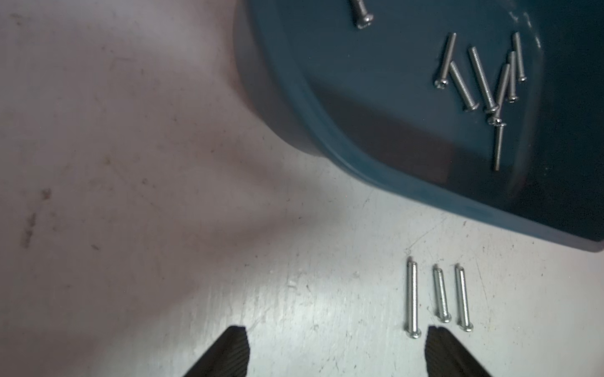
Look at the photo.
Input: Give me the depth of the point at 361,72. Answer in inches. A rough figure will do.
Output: From the viewpoint of this photo, the point at 361,72 is 5 inches away.
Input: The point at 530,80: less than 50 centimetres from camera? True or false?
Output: True.
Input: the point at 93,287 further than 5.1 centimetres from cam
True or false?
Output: True.
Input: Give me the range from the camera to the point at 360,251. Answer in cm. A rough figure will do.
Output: Relative to the camera, the point at 360,251 sits at a depth of 15 centimetres.
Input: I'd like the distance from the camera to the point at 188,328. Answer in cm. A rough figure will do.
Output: The point at 188,328 appears at a camera distance of 12 centimetres.
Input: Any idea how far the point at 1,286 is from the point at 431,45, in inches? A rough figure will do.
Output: Between the point at 1,286 and the point at 431,45, the distance is 8 inches.
